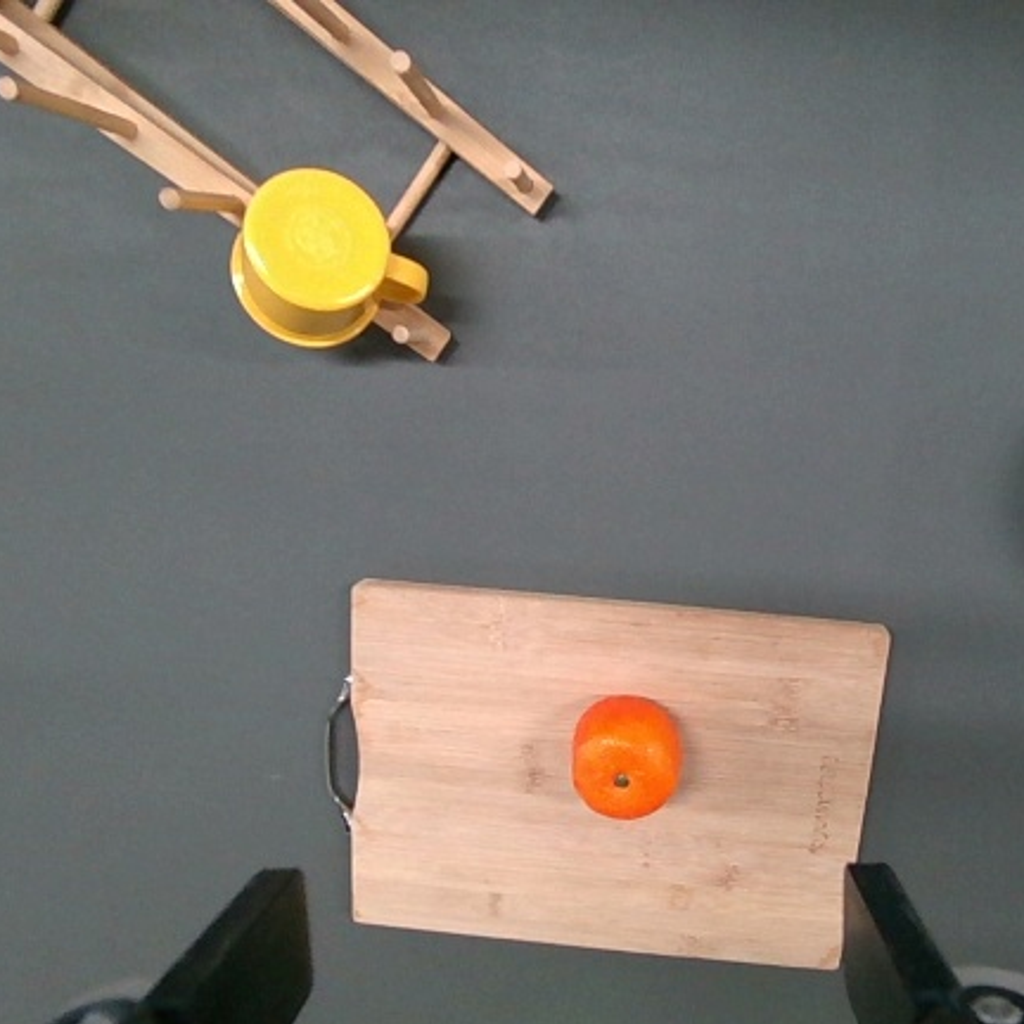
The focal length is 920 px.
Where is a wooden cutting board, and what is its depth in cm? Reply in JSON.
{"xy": [475, 840], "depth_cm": 60.4}
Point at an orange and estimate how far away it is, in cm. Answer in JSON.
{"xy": [626, 747], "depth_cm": 52.3}
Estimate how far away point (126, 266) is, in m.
0.54
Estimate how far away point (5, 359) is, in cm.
55.5
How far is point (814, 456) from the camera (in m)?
0.55
